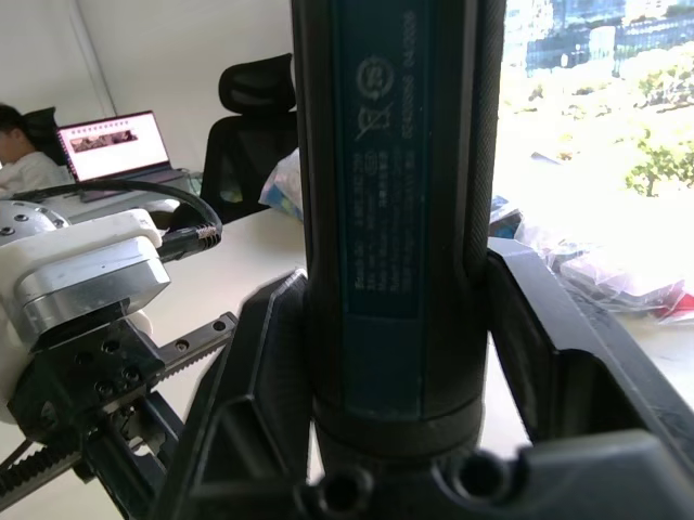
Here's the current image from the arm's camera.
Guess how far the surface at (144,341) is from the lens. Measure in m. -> 0.152 m
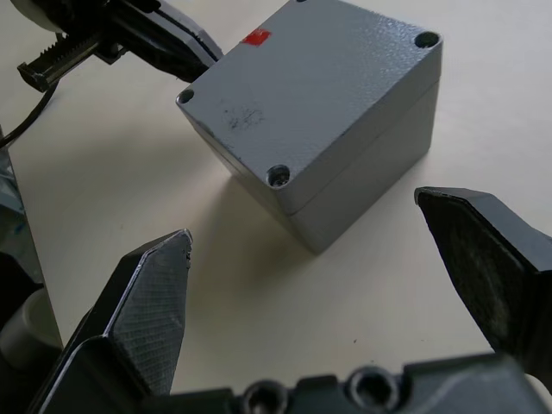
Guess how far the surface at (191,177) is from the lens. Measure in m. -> 0.186 m
